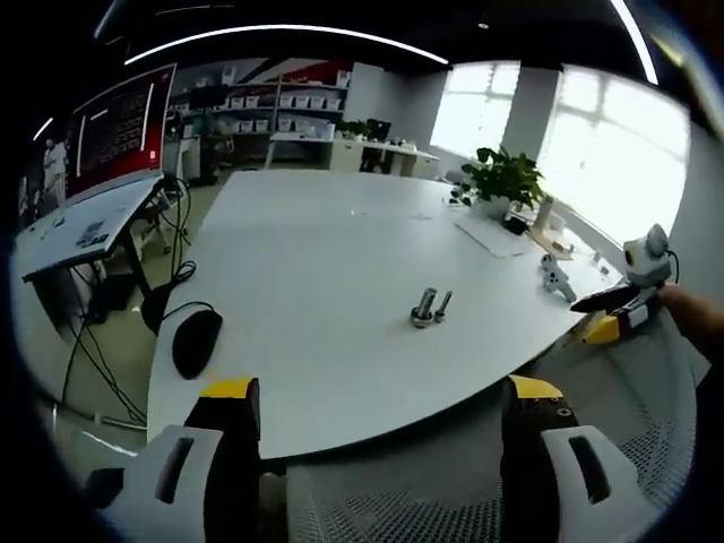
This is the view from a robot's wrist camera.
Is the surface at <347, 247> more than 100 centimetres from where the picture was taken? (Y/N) N
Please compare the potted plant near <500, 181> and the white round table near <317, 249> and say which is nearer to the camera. It's the white round table.
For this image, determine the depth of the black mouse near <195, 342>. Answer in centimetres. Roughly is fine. It's roughly 24 centimetres from the lens.
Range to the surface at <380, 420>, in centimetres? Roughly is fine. It's about 25 centimetres away.
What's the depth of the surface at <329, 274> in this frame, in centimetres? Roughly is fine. The surface at <329, 274> sits about 46 centimetres away.
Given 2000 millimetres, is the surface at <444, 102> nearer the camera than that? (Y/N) N
